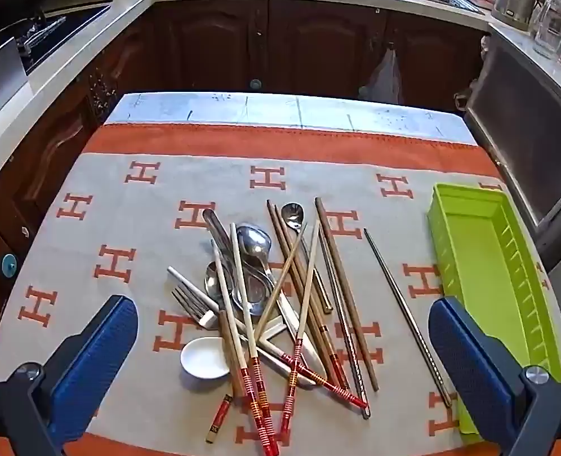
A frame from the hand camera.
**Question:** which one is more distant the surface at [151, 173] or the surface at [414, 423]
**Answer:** surface at [151, 173]

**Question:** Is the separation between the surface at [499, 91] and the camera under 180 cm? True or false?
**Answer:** true

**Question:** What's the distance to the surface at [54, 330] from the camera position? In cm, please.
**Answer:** 29.9

